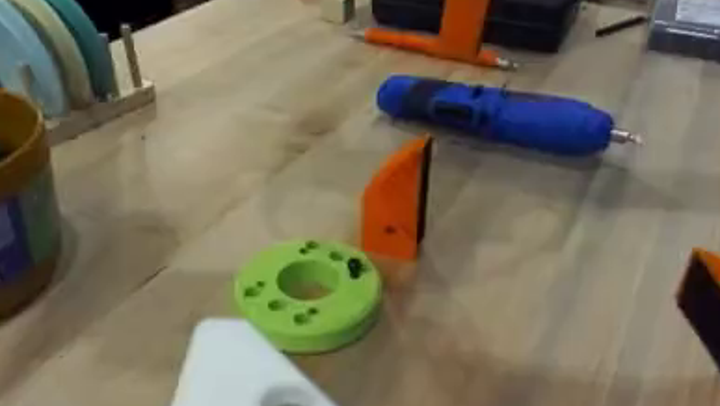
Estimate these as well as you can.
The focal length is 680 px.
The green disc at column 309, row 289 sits 0.425 m from the camera.
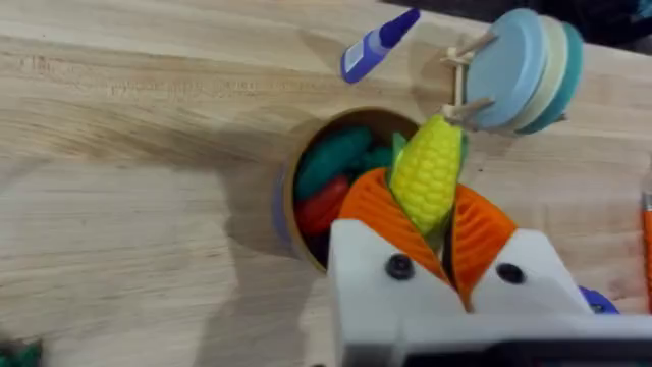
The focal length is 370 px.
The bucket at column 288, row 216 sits 0.261 m from the camera.
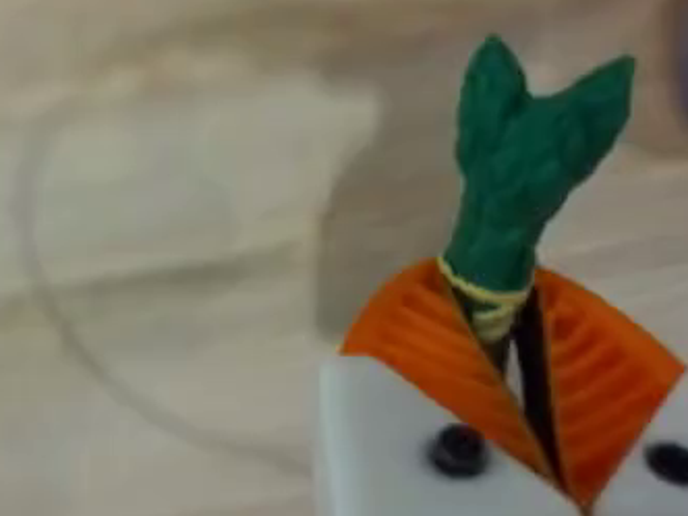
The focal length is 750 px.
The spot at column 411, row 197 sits 0.414 m from the camera.
